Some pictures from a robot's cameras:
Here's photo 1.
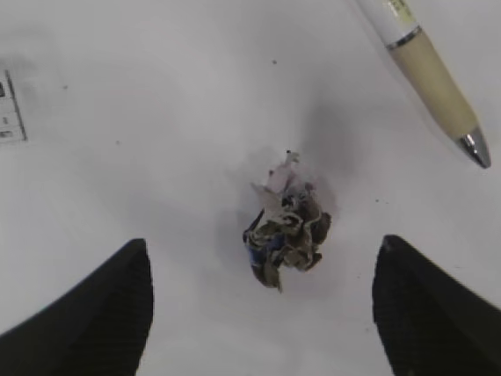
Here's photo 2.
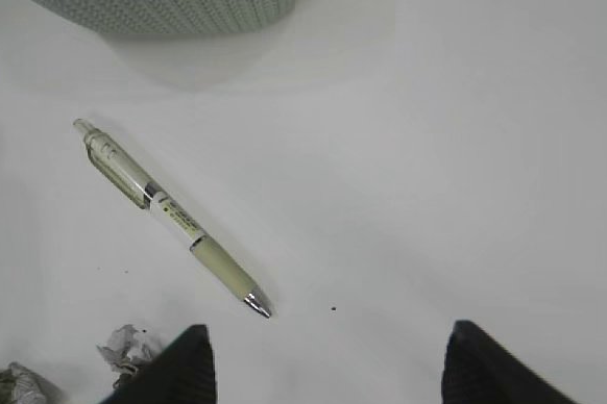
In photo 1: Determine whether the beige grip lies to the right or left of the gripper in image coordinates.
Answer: right
